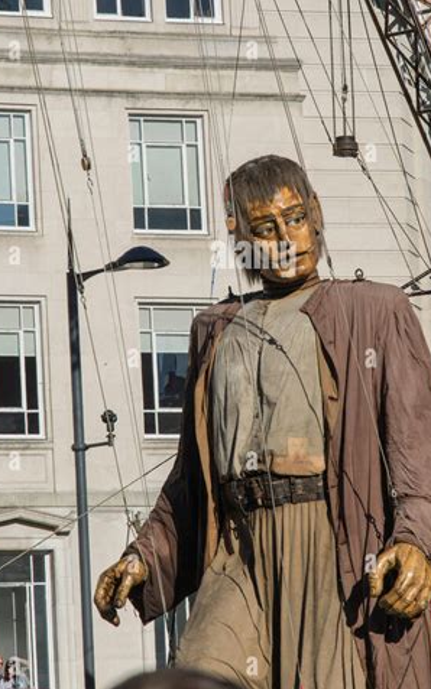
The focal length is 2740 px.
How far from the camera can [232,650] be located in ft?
27.3

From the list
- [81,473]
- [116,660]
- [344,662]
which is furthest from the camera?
[116,660]

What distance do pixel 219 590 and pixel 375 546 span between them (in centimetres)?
53

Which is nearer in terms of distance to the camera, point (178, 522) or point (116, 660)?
point (178, 522)

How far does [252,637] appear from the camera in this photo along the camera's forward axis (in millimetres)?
8400

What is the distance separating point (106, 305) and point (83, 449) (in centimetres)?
1609

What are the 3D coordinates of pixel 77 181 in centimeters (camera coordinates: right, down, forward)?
(-211, -250, 4190)

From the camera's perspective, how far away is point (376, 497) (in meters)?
8.29

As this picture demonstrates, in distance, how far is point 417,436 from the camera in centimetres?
827

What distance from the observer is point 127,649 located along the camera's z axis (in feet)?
128

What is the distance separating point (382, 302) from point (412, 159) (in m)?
34.9

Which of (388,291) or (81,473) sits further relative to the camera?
(81,473)

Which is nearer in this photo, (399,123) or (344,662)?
(344,662)

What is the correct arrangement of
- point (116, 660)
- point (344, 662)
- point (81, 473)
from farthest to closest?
point (116, 660) → point (81, 473) → point (344, 662)

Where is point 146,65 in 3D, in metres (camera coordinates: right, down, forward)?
(-1.06, -4.29, 42.10)

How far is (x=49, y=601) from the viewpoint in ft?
130

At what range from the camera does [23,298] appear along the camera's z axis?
4091 centimetres

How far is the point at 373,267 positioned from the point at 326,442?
33.4 metres

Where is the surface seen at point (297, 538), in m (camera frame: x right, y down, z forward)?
(0.25, 0.59, 8.37)

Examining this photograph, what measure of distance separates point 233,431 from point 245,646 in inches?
26.2

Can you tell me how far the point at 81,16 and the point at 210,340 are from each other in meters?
33.6

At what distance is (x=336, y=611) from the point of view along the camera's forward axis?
27.2 ft

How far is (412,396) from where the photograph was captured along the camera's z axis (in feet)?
27.3
